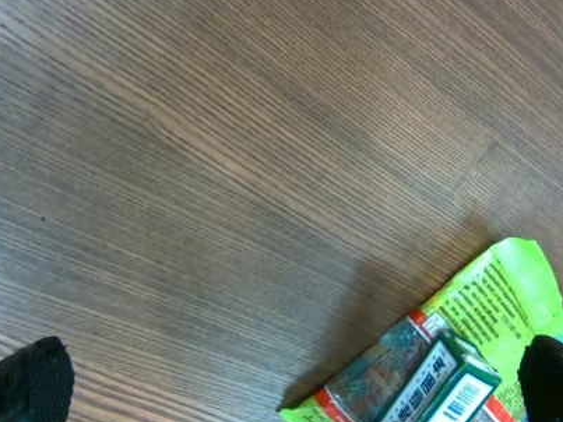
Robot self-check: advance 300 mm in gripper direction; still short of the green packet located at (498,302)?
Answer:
No.
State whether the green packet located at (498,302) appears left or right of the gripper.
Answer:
Right.
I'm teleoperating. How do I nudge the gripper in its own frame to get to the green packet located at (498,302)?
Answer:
Right by 119 mm, down by 100 mm, forward by 145 mm.
